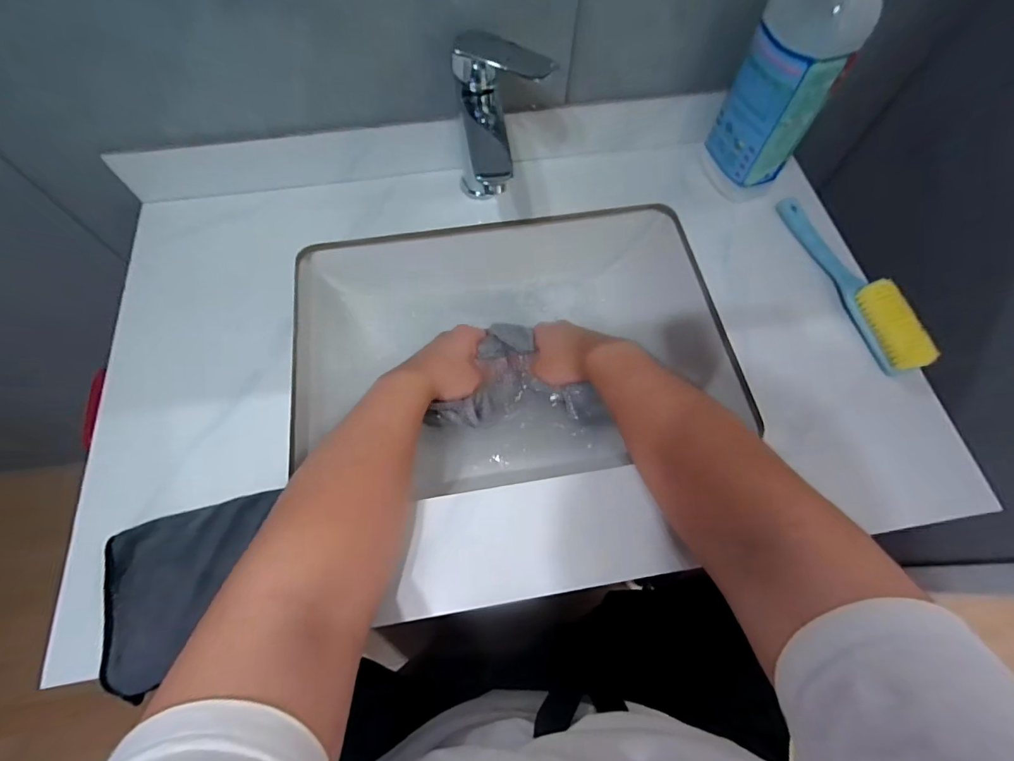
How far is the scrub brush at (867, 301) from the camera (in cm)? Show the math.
Opposite edges: (792, 199), (907, 371)
True size across the view ≈ 21.5 cm
Apparent size = √((907 - 792)² + (371 - 199)²) = 207 px
Focal length ≈ 450 px
Distance = focal length · true size / apparent size = 450 · 21.5 / 207 = 46.7 cm
